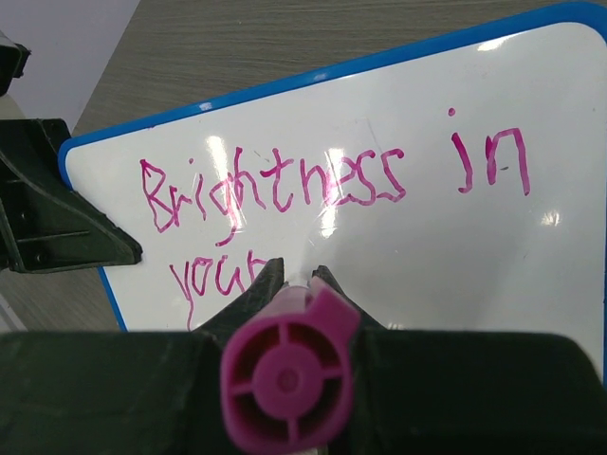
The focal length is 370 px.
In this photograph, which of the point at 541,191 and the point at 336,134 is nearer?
the point at 541,191

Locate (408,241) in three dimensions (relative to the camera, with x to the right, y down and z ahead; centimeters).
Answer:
(4.6, 0.6, 16.6)

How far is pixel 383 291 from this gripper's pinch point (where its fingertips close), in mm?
51

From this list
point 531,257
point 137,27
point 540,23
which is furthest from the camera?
point 137,27

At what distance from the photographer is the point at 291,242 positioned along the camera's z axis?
19.1 centimetres

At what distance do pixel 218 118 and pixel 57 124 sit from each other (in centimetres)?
15.7

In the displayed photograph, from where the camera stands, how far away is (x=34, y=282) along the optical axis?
1.672ft

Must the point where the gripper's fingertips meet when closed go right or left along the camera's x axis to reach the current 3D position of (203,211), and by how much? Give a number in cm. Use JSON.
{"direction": "left", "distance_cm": 5.4}

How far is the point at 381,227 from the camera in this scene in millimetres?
169

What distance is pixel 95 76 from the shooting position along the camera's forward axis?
24.53 inches

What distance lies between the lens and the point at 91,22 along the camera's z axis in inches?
23.75

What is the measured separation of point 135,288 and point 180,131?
12.0 centimetres

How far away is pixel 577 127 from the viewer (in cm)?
12.9

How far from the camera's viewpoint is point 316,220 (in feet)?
0.59

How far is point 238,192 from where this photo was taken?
0.20 metres

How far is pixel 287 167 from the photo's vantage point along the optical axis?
0.18 meters

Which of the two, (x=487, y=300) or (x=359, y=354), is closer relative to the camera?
(x=359, y=354)

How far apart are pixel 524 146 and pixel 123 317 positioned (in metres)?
0.27

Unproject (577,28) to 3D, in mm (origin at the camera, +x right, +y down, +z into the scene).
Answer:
(89, -65, 121)

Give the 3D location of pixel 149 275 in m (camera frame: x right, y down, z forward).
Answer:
(-0.103, 0.032, 0.244)

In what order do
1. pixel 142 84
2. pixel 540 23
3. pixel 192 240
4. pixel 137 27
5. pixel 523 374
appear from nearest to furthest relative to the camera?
1. pixel 523 374
2. pixel 540 23
3. pixel 192 240
4. pixel 142 84
5. pixel 137 27

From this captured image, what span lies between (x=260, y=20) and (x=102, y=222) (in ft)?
1.03

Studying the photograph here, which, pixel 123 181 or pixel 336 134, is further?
pixel 123 181

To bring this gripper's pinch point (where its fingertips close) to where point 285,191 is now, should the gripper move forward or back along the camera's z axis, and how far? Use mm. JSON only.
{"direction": "forward", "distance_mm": 34}

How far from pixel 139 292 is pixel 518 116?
240mm

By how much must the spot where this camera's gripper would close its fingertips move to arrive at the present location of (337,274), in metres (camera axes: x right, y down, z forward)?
(0.019, 0.006, 0.036)
